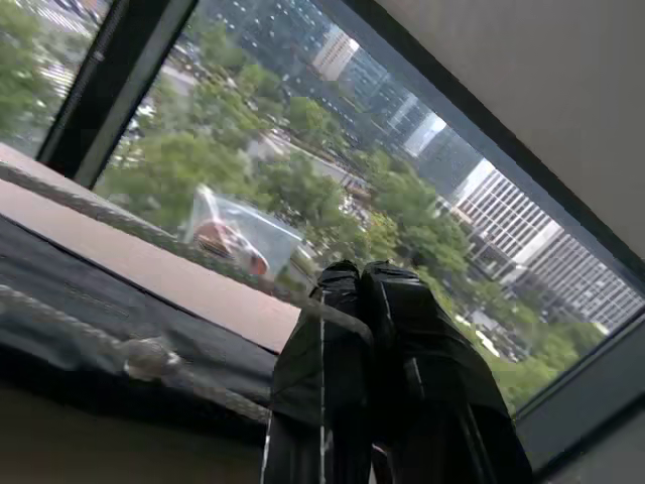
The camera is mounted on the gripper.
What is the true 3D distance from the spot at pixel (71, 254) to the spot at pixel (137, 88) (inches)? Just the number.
14.9
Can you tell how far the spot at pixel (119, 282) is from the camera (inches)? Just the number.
16.7
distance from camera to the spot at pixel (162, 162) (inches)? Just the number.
29.9
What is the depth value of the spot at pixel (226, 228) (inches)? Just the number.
32.0
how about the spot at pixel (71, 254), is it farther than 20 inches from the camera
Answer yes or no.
no
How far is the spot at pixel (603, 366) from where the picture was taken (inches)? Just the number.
38.6
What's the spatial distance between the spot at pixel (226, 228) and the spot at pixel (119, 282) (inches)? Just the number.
15.5
